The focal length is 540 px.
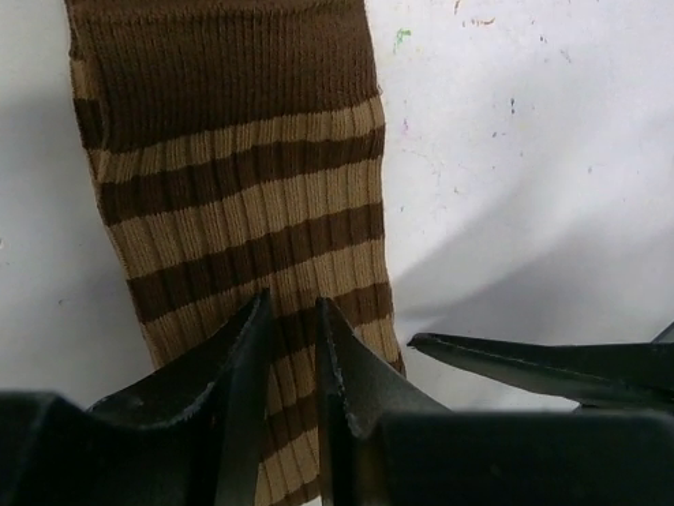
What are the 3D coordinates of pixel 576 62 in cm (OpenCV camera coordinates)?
(11.0, -8.8, 24.8)

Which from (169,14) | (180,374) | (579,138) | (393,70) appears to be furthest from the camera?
(579,138)

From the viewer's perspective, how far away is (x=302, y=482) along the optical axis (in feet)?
0.54

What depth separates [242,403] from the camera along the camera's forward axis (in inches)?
3.57

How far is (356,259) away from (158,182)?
0.06m

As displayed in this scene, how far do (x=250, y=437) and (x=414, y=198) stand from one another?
12.0cm

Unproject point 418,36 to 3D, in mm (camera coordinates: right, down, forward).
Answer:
(28, -76, 186)

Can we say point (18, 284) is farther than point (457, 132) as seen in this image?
No

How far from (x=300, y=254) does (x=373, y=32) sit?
79 mm

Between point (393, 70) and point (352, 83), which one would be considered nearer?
point (352, 83)

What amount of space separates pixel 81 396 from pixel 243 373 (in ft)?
0.22

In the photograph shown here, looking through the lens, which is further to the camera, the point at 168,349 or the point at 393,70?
the point at 393,70

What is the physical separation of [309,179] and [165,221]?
0.04 meters

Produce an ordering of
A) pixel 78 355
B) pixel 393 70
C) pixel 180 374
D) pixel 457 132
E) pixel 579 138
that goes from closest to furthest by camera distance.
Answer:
pixel 180 374
pixel 78 355
pixel 393 70
pixel 457 132
pixel 579 138

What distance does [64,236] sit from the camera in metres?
0.13

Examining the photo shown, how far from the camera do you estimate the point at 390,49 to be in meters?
0.18

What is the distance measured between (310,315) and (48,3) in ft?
0.34

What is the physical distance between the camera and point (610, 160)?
28.4 centimetres

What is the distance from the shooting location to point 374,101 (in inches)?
5.57

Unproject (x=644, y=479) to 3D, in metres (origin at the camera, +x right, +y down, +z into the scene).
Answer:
(0.018, 0.013, 0.032)

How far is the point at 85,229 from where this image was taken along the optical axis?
13.0 centimetres

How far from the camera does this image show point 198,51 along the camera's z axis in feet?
0.38

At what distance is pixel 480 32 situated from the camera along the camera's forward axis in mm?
205
